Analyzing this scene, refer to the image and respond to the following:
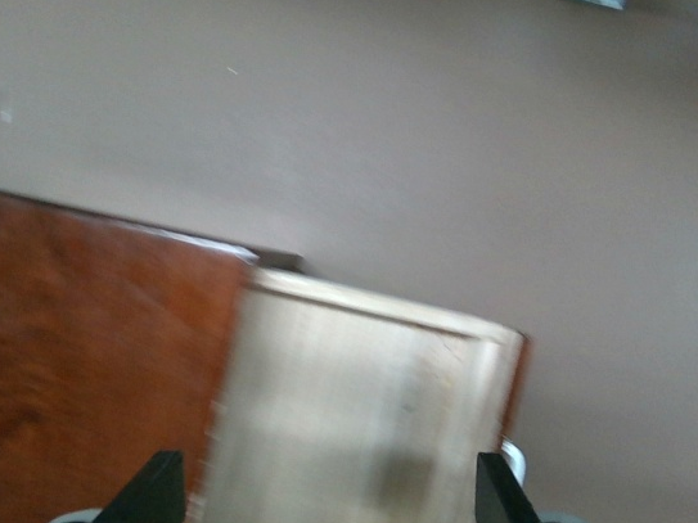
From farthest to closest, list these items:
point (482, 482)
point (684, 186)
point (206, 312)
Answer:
point (684, 186)
point (206, 312)
point (482, 482)

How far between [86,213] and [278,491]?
0.236 m

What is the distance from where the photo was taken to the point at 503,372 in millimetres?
316

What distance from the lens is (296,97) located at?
48.4cm

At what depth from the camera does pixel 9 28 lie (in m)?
0.488

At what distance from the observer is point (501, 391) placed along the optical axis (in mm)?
313

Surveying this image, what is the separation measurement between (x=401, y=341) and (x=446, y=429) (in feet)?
0.243

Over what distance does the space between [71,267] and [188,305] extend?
0.068 metres

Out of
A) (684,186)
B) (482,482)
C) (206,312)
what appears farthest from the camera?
(684,186)

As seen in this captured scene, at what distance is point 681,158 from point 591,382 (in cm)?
23.6

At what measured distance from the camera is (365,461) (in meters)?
0.369

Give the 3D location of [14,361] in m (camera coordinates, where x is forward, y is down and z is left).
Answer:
(0.277, 0.055, 0.185)

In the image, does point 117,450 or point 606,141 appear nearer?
point 117,450

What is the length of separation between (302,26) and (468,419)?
0.386 metres

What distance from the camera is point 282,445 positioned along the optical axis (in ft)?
1.206

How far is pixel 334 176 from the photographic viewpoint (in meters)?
0.483

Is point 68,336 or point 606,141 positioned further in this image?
point 606,141

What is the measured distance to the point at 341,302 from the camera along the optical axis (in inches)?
13.25

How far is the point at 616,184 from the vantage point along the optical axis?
18.81 inches

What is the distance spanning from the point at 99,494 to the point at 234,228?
0.266 meters

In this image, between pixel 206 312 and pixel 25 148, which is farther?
pixel 25 148

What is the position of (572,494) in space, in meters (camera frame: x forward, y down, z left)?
(0.479, 0.231, -0.222)

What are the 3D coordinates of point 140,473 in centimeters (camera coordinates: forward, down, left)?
(13.4, 5.7, 5.6)
